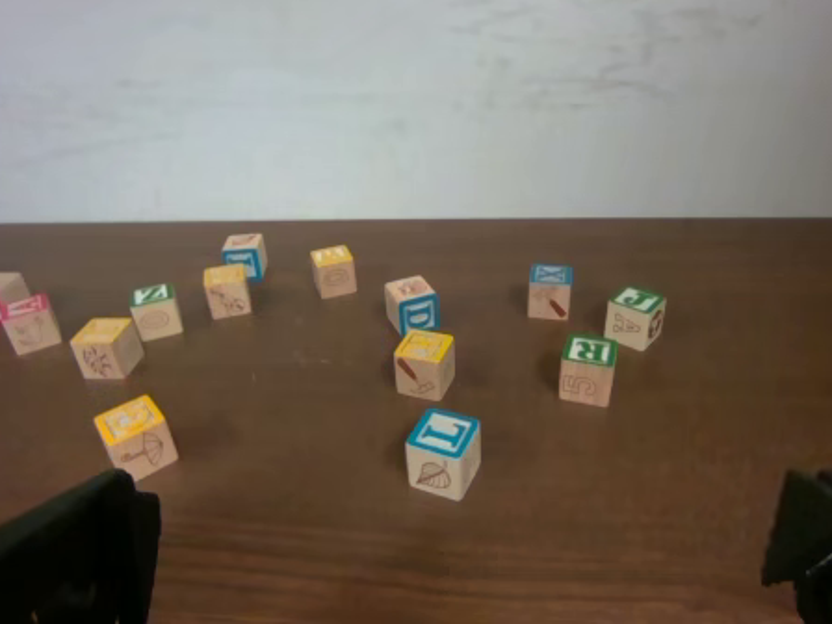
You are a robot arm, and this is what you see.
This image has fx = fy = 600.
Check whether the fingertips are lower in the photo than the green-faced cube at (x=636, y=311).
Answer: Yes.
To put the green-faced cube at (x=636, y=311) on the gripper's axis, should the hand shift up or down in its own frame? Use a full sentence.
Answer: For pointing at the green-faced cube at (x=636, y=311), the required vertical shift in the gripper frame is down.
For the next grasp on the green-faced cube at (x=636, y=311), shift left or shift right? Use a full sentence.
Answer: Horizontally, the green-faced cube at (x=636, y=311) is offset from the gripper to the right.
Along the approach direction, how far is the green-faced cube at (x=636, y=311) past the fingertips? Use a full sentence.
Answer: Measured along the approach axis, the fingertips are short of the green-faced cube at (x=636, y=311) by 0.309 meters.
